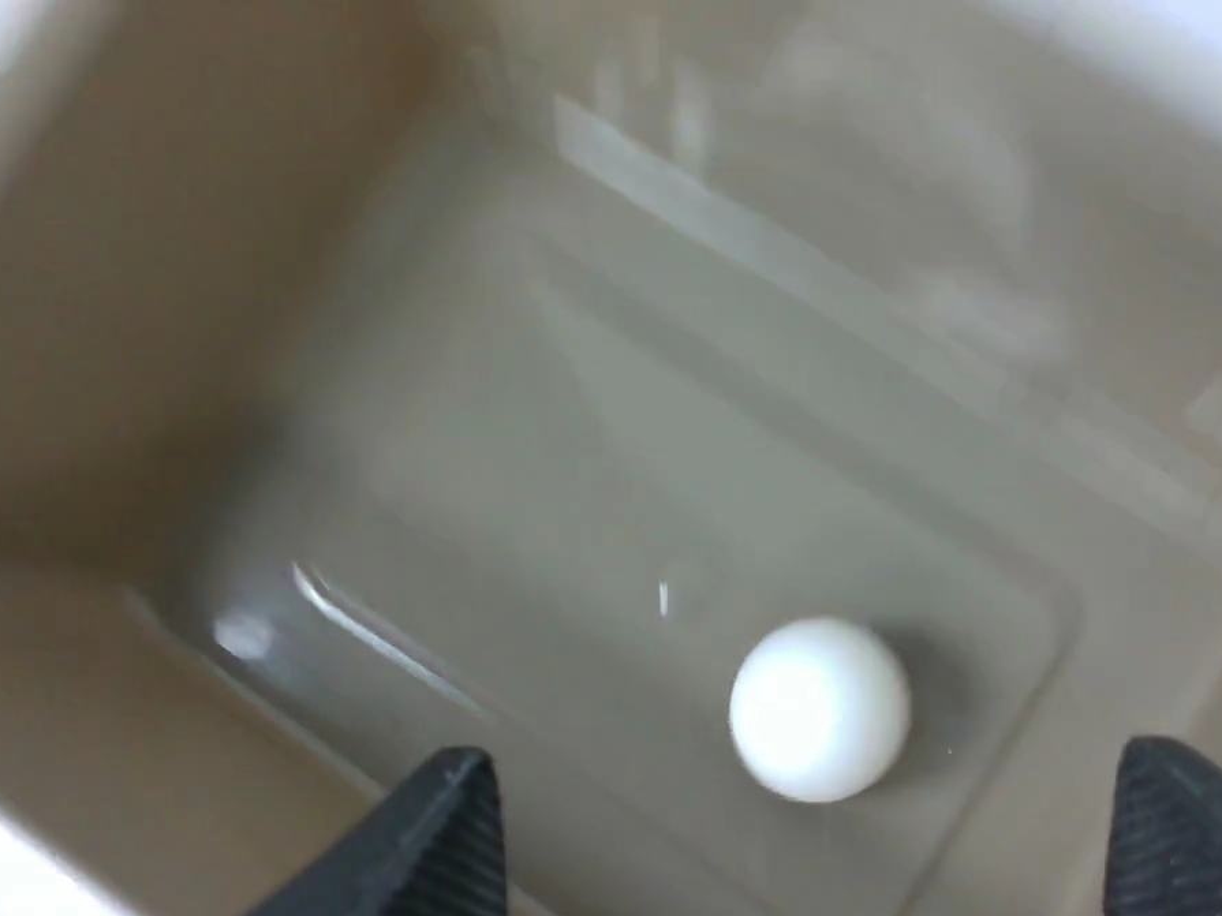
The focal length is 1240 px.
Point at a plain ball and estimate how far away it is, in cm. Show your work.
Location: (821, 684)
Edge pixels: (819, 619), (819, 802)
Apparent size = 802 - 619 = 183 px
True size ≈ 3.6 cm
Depth = focal length · true size / apparent size = 1240 · 3.6 / 183 = 24.4 cm
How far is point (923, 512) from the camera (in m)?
0.29
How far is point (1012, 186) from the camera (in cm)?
25.3
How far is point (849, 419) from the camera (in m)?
0.29
